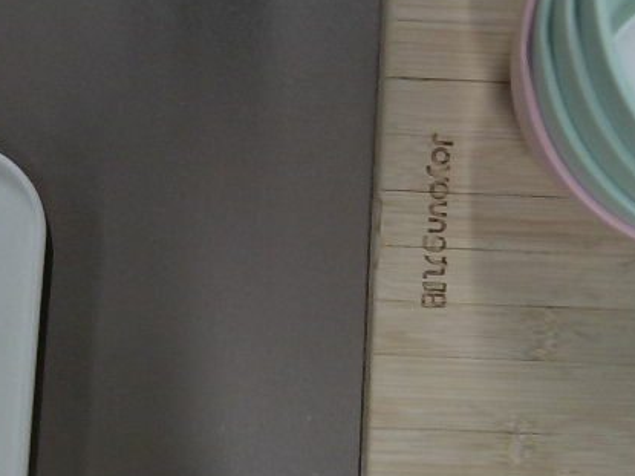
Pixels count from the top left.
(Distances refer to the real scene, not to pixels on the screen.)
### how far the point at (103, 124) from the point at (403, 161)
approx. 125 millimeters

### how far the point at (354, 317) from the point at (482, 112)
approx. 98 millimeters

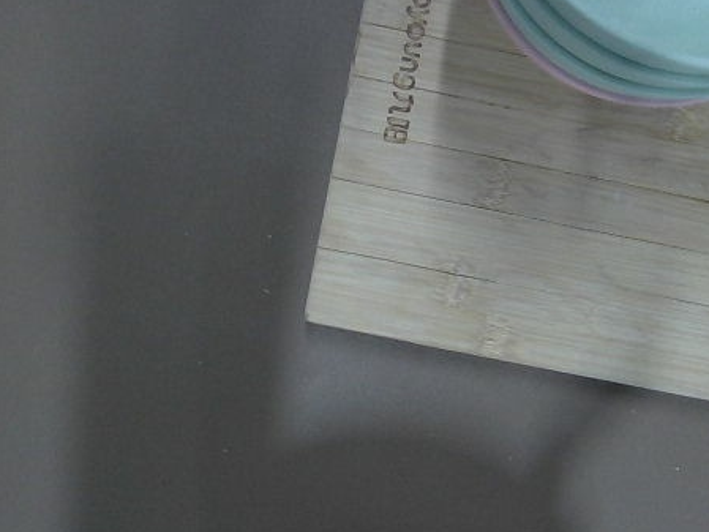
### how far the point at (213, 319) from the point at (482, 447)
approx. 137 millimeters

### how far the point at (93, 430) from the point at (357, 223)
approx. 157 millimeters

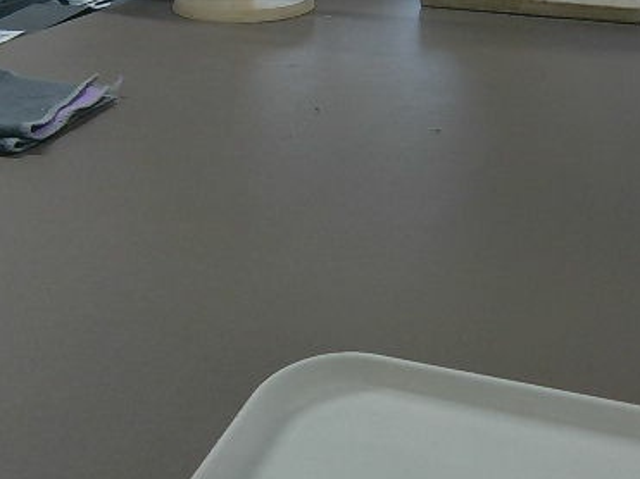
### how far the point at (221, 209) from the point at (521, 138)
approx. 202 millimeters

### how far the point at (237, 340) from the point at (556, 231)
approx. 173 millimeters

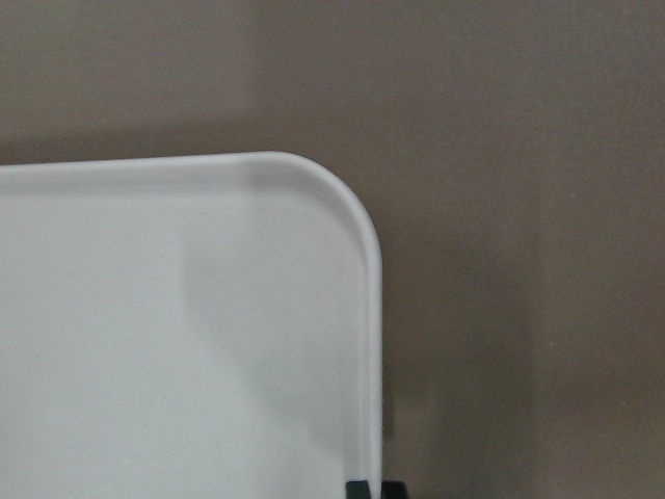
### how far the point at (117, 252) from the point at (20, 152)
approx. 88 millimeters

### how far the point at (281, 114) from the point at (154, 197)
approx. 56 millimeters

